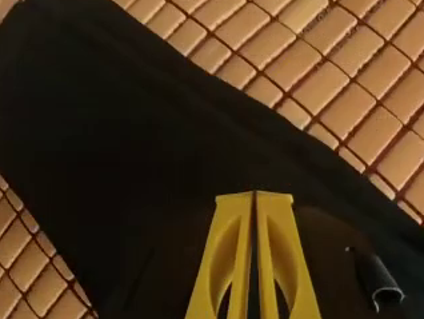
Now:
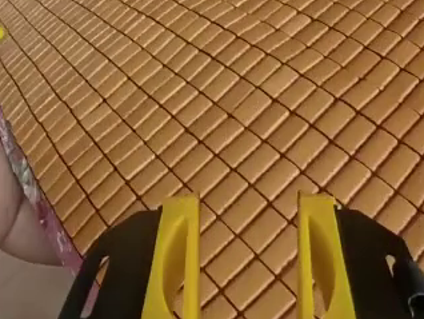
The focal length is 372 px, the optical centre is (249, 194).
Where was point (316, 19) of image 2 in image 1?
[339, 5]
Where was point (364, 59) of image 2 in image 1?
[414, 95]
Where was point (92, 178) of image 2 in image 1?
[28, 278]
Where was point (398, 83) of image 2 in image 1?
out of view
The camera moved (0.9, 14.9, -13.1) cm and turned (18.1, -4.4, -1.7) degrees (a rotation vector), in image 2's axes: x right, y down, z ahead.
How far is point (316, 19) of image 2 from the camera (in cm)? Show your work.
Same point in image 1: (339, 5)
Lens distortion: too large to triangulate
Depth ≈ 39.6 cm
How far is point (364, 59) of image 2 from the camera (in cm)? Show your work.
Same point in image 1: (414, 95)
Lens distortion: too large to triangulate
Depth ≈ 35.8 cm
